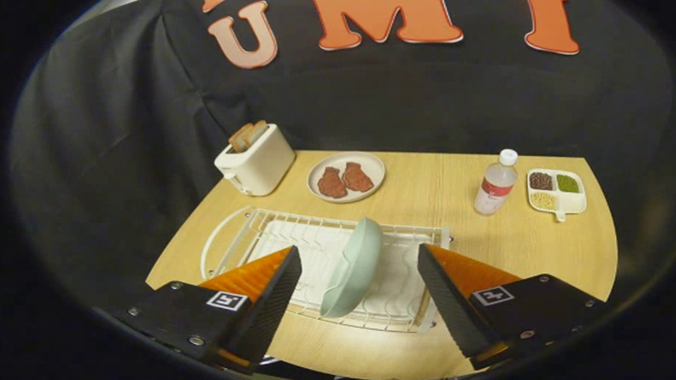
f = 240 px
The small bottle and the plate at <373, 168>: which one is nearer to the camera?
Answer:
small bottle
Width across the plate at <373, 168>, please. [centimetres]
Answer:
19.5
